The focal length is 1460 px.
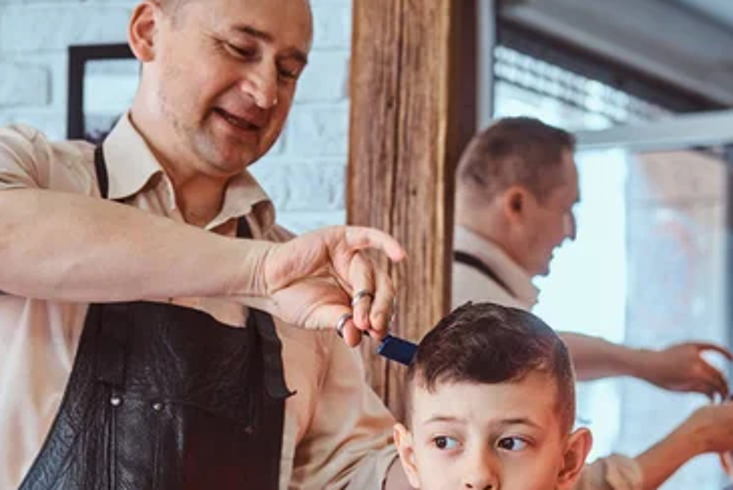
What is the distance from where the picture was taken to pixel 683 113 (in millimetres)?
2898

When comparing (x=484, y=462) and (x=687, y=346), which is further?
(x=687, y=346)

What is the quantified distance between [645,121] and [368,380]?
0.91 metres

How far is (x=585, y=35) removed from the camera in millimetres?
2898

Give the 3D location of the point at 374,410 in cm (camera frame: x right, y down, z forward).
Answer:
(1, 24, 208)

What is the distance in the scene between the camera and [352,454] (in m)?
2.01

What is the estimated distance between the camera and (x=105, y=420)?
1.82 metres

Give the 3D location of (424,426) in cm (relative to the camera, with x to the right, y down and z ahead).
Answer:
(6, 19, 153)

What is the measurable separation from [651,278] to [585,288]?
26 centimetres

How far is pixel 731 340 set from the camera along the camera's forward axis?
9.07 feet

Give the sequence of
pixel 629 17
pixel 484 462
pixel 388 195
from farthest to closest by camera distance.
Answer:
pixel 629 17, pixel 388 195, pixel 484 462

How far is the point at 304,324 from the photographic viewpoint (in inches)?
63.7

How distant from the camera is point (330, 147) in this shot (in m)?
2.31

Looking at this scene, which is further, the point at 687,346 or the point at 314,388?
the point at 687,346

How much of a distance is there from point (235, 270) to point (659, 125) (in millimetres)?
1466

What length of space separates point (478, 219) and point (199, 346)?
743 mm

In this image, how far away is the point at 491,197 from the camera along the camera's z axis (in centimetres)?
249

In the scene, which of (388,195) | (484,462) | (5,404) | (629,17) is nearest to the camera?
(484,462)

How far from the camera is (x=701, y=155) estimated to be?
2.93 metres

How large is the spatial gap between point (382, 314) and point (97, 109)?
0.99 metres

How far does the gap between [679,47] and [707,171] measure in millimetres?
266

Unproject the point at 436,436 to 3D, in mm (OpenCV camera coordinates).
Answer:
(73, 200, 1515)

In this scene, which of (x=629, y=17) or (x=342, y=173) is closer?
(x=342, y=173)
